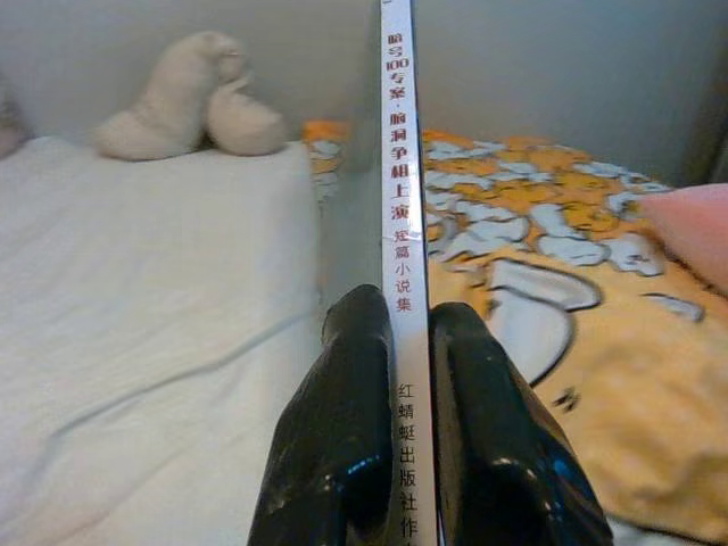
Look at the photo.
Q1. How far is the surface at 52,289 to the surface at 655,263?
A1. About 0.840 metres apart.

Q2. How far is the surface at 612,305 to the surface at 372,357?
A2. About 0.448 metres apart.

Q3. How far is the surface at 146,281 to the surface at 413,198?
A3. About 0.612 metres apart.

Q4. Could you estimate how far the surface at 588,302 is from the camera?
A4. The depth is 0.460 metres.

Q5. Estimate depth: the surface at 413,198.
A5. Roughly 0.106 metres.

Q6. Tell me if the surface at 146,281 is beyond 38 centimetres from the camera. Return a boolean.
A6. true

